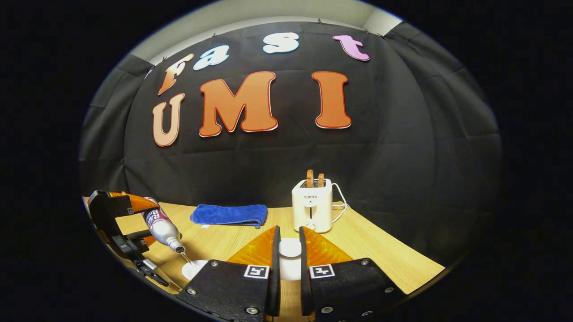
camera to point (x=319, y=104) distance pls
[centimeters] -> approx. 52.7 centimeters
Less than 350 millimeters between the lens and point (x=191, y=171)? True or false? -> false
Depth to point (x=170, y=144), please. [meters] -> approx. 0.545 meters
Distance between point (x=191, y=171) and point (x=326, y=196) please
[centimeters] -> approx. 61.0 centimeters
